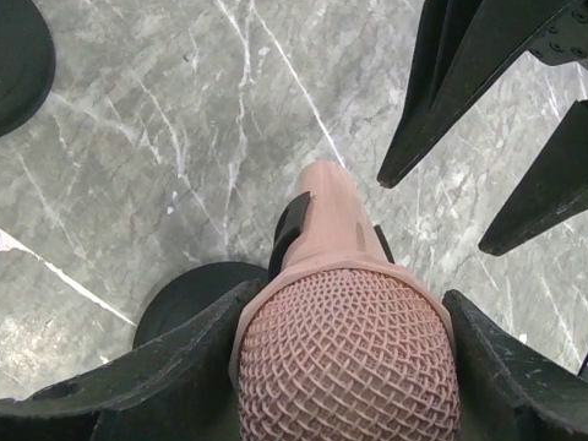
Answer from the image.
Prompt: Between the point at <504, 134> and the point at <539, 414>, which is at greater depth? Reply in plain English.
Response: Measured from the camera, the farther of the point at <504, 134> and the point at <539, 414> is the point at <504, 134>.

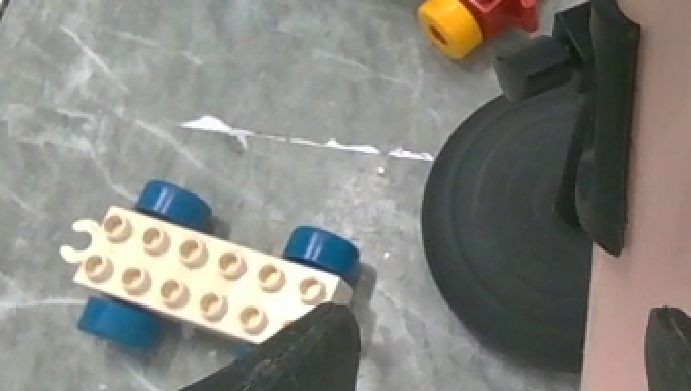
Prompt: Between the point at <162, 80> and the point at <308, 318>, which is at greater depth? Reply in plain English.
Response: Measured from the camera, the farther of the point at <162, 80> and the point at <308, 318> is the point at <162, 80>.

